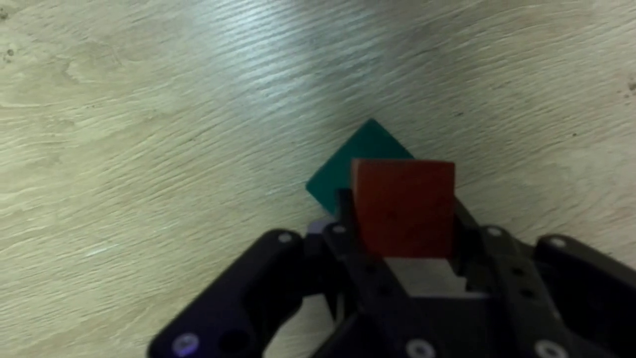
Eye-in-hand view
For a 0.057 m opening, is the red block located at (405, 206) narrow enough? yes
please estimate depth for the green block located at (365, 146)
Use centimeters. 18.7 cm or so.
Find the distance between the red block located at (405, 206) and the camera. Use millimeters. Around 146 mm.
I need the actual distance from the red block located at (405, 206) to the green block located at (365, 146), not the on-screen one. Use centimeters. 5.1 cm
